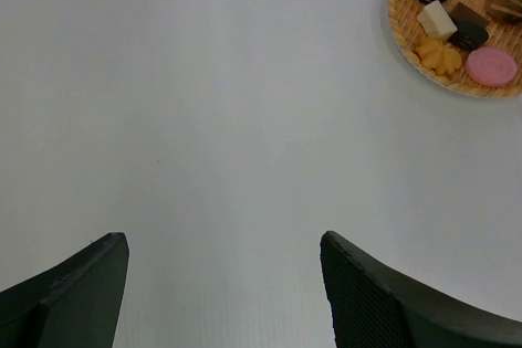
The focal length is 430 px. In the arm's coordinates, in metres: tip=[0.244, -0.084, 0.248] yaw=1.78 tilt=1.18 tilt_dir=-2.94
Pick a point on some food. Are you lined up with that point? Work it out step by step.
Food: pixel (439, 56)
Where the gripper would land if it went straight down: (222, 292)
Gap right in the picture: about 0.200 m
Gap up in the picture: about 0.207 m
Picture right, in the arm's axes = (cos(yaw), sin(yaw)) = (cos(1.78), sin(1.78)) = (-0.208, 0.978)
Picture up, in the arm's axes = (-sin(yaw), cos(yaw)) = (-0.978, -0.208)
Move = gap right * picture right + gap up * picture up = 0.200 * (-0.208, 0.978) + 0.207 * (-0.978, -0.208) = (-0.244, 0.153) m
New position = tip + move = (0.244, -0.084) + (-0.244, 0.153) = (0.000, 0.069) m
Length of the move = sqrt((-0.244)^2 + 0.153^2) = 0.288 m
Lined up (within 0.02 m)? 0.288 >= 0.02, so no
